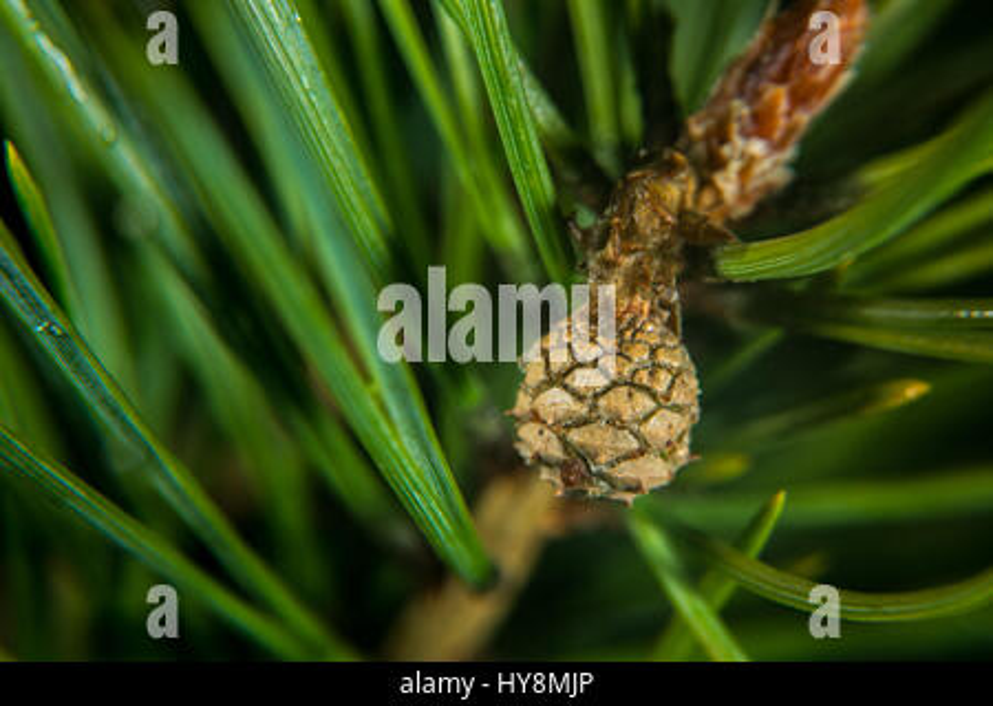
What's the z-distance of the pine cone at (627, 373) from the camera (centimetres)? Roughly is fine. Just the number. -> 7
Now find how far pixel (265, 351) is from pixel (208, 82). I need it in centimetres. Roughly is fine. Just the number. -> 2
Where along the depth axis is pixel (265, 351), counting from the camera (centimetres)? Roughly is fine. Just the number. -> 8
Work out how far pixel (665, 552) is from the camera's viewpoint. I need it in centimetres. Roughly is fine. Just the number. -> 8
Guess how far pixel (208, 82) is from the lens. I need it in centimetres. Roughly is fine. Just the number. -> 8
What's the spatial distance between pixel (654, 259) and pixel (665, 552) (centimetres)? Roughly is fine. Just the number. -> 2
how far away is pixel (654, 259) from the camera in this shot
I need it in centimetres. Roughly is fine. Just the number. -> 7
